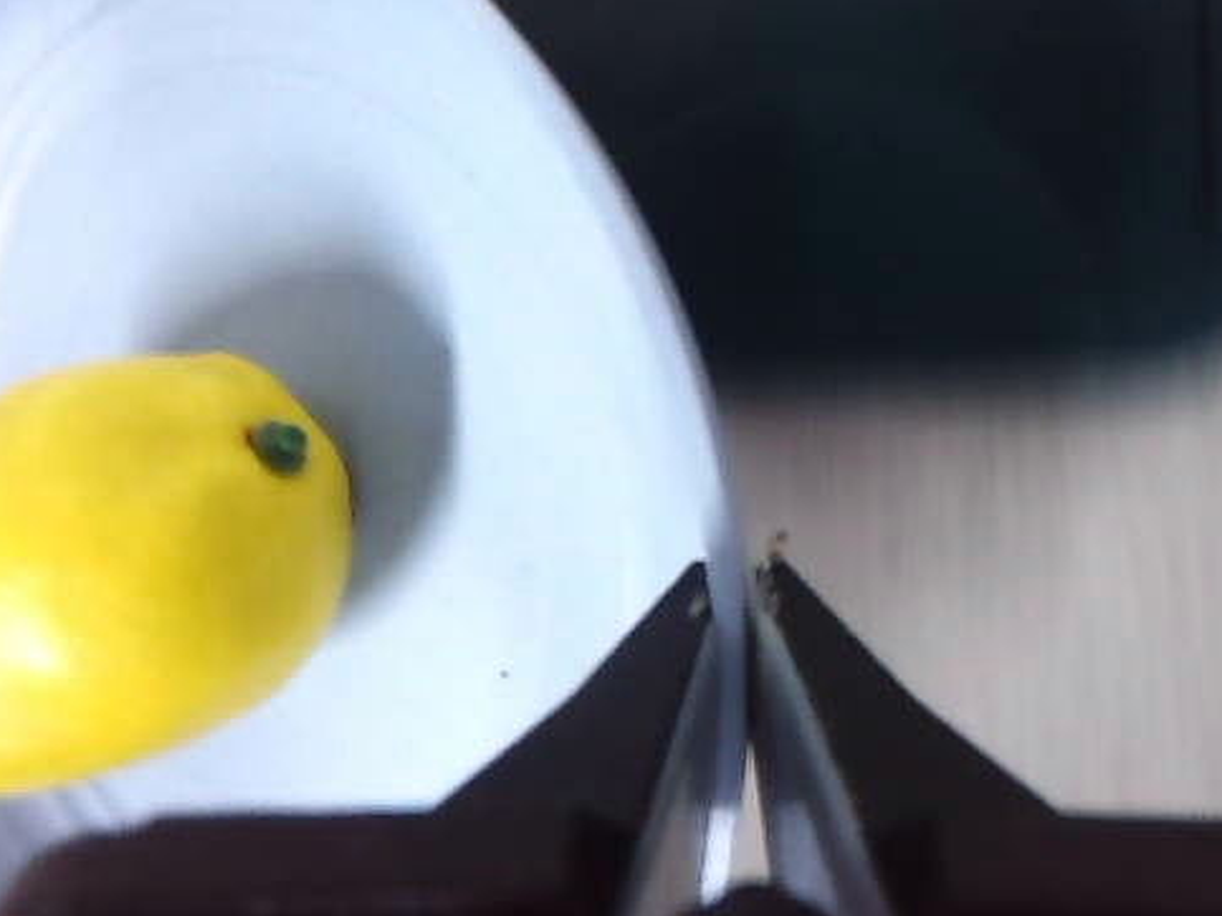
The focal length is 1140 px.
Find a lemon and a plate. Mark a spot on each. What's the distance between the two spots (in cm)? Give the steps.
Lemon: at (135, 525), depth: about 15.4 cm
Plate: at (223, 115), depth: about 17.5 cm
Offset across the image: about 6.0 cm
Depth offset = 17.5 - 15.4 = 2.1 cm
Distance = sqrt(offset across the image^2 + depth offset^2) = sqrt(6.0^2 + 2.1^2) = 6.4 cm
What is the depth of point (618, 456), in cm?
15.2
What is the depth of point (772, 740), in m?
0.11
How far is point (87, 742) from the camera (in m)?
0.15
